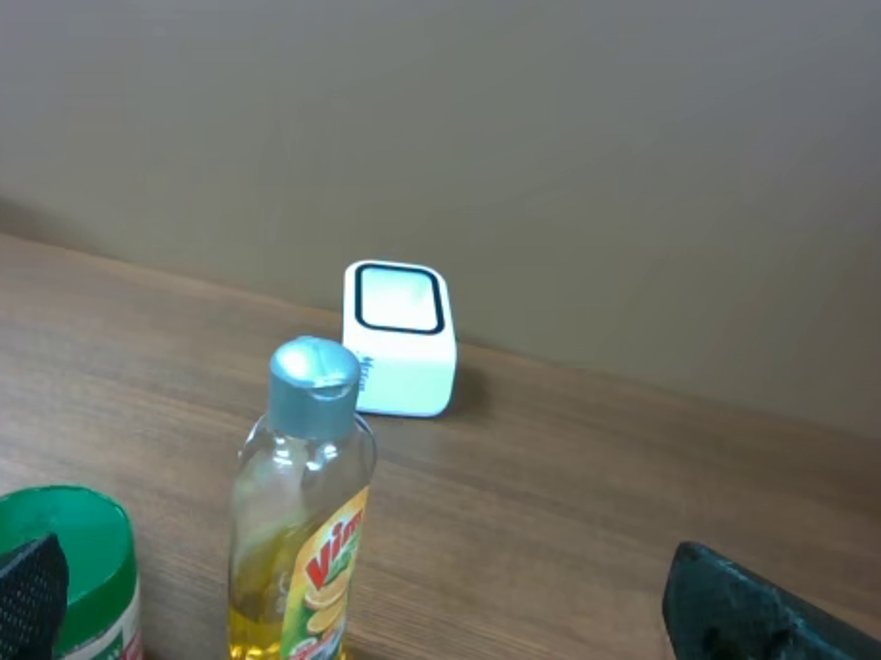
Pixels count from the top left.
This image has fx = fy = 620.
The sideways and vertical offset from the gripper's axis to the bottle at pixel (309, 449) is 0.8 inches to the left and 1.9 inches down.
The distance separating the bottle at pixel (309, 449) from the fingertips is 4.6 inches.
